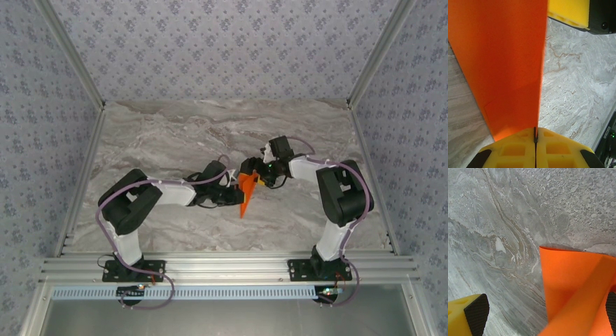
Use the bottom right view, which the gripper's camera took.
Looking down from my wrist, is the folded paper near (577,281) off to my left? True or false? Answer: false
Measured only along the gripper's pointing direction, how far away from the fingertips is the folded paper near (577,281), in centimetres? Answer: The approach depth from the fingertips to the folded paper near (577,281) is about 1.4 centimetres.
